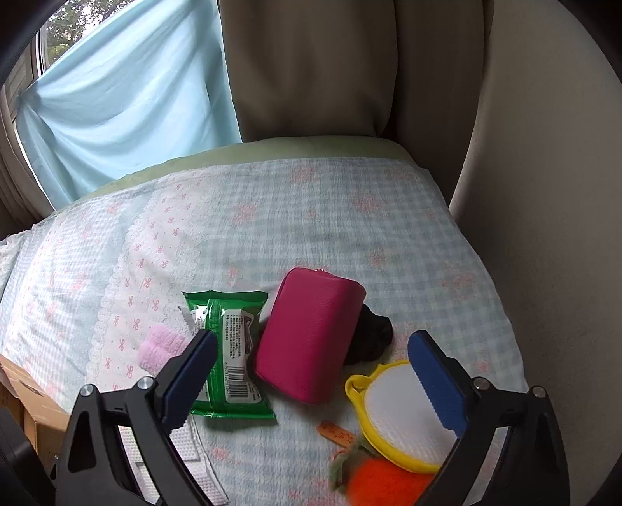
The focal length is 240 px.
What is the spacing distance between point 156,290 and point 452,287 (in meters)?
0.355

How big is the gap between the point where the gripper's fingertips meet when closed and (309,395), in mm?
56

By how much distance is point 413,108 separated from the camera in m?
0.400

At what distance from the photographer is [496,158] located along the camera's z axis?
1.100 feet

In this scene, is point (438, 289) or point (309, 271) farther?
point (438, 289)

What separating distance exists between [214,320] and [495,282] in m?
0.514

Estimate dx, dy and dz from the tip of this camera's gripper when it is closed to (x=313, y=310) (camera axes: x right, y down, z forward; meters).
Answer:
(0.000, -0.005, 0.042)

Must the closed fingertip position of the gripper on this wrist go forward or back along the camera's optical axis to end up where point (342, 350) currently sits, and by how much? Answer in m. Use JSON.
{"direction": "forward", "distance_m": 0.039}

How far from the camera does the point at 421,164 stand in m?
0.497

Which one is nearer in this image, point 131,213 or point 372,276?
point 372,276

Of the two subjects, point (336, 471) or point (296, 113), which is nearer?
point (336, 471)

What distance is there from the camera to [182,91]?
1.670 feet

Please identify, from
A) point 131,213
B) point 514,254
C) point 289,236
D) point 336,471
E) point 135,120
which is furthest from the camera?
point 135,120

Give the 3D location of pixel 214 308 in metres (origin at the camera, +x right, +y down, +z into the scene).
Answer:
(-0.080, 0.033, 0.182)

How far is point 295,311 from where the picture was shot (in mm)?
177

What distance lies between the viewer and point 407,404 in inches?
5.41

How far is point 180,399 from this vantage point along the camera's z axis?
6.6cm

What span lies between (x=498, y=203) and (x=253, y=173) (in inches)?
18.89

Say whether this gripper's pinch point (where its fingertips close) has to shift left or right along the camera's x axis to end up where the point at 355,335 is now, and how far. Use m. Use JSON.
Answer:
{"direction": "right", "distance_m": 0.033}

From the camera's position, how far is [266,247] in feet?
0.926

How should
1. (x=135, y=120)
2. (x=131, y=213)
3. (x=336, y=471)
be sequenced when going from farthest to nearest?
(x=135, y=120), (x=131, y=213), (x=336, y=471)

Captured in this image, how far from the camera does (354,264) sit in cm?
25.9

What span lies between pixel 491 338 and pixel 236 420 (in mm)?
258

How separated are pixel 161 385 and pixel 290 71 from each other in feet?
1.735

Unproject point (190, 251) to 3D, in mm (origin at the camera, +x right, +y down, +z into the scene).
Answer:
(-162, -21, 289)

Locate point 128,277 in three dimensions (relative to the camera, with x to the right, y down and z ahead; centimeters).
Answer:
(-27.0, 1.5, 27.3)

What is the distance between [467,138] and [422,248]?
37.5 centimetres
